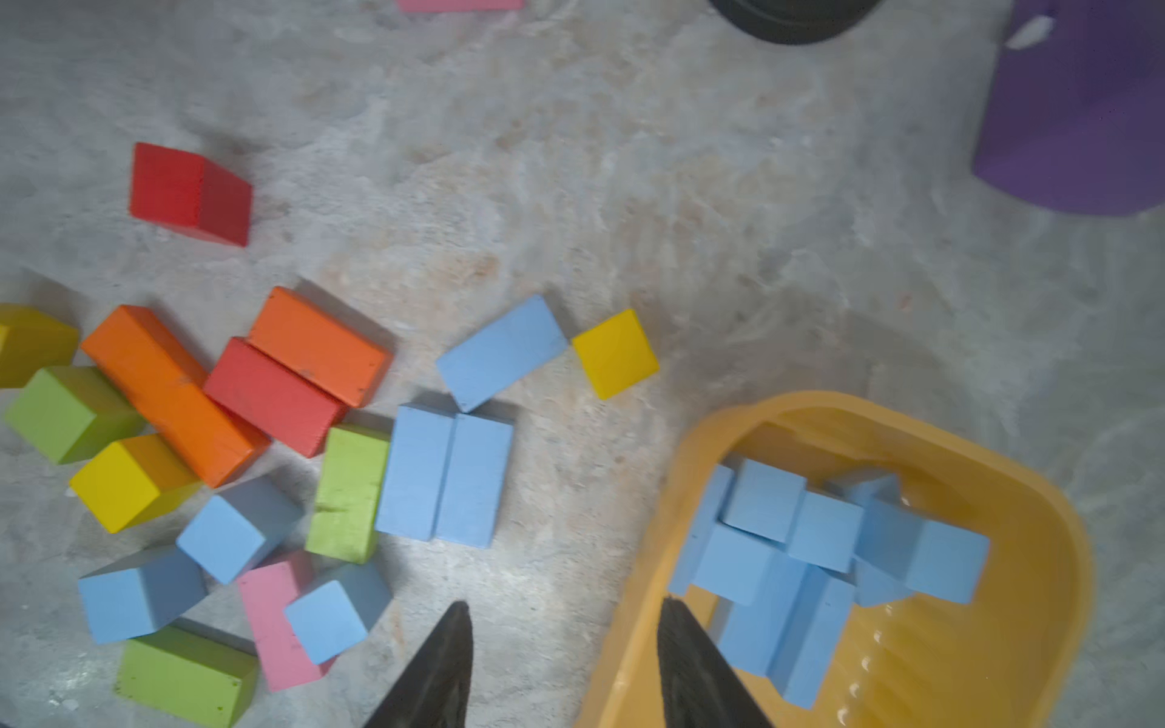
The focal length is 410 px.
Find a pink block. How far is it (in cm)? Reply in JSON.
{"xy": [273, 585], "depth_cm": 20.5}
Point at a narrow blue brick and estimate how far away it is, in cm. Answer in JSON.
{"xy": [519, 342], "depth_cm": 20.0}
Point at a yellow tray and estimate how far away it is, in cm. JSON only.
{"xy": [932, 663], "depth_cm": 19.7}
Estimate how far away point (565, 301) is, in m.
0.214
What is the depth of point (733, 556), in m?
0.188
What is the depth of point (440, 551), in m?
0.220
